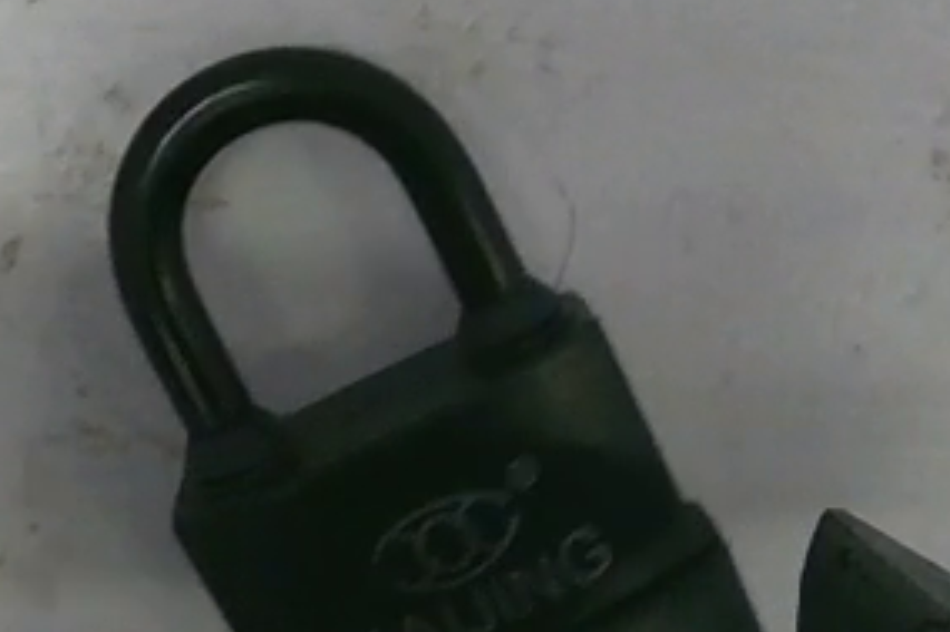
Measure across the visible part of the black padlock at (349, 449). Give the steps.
Real size ~ 5.1 cm
Endpoints: (178, 535), (597, 325)
Size in pixels = sqrt((597 - 178)**2 + (535 - 325)**2) = 469 px
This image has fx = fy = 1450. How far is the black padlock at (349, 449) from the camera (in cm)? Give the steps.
Distance = focal length * real size / size in pixels = 1450 * 5.1 / 469 = 15.8 cm
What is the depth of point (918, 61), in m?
0.172
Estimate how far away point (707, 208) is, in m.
0.175
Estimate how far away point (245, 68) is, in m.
0.158
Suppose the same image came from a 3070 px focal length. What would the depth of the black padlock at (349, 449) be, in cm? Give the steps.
Distance = focal length * real size / size in pixels = 3070 * 5.1 / 469 = 33.4 cm
